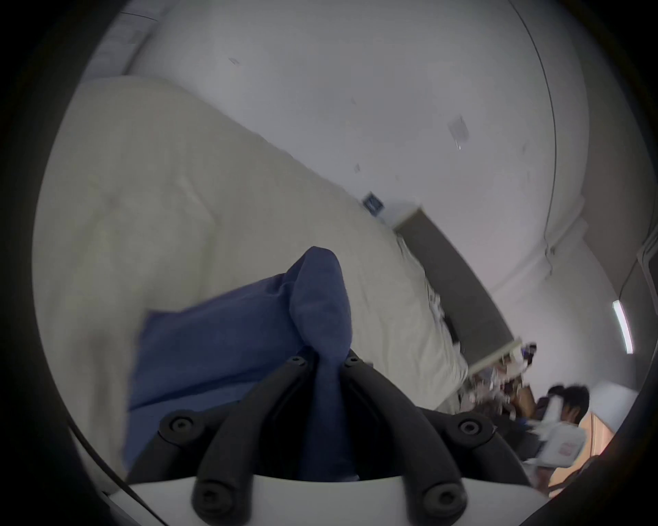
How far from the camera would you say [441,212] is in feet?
5.149

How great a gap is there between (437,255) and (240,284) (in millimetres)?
1183

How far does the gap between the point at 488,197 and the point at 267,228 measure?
7.294 ft

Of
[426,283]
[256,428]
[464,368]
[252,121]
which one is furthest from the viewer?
[426,283]

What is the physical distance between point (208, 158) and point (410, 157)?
1246 mm

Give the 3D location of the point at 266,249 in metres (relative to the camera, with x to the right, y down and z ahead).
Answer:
(-0.111, -0.025, 0.330)

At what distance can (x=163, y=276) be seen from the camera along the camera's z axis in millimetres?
169

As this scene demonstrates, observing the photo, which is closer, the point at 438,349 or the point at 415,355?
the point at 415,355

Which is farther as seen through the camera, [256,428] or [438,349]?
[438,349]

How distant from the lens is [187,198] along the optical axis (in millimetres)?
253

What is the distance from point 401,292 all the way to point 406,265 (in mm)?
356

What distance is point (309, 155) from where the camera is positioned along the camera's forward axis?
40.09 inches

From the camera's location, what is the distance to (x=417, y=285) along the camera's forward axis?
0.910m

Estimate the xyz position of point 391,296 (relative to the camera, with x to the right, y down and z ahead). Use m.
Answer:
(0.205, 0.107, 0.617)

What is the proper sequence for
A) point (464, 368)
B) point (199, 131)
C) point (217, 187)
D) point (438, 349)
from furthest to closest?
1. point (464, 368)
2. point (438, 349)
3. point (199, 131)
4. point (217, 187)

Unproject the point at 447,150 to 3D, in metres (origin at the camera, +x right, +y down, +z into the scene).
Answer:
(0.881, -0.845, 1.120)

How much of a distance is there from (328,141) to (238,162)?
723 mm

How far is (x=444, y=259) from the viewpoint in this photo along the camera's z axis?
1.073 m

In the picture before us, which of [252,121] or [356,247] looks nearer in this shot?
[356,247]

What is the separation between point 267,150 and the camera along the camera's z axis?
2.264 feet

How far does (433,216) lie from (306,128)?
52.29 inches

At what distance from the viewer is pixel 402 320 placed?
1.859ft

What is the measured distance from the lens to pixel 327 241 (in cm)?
52.3
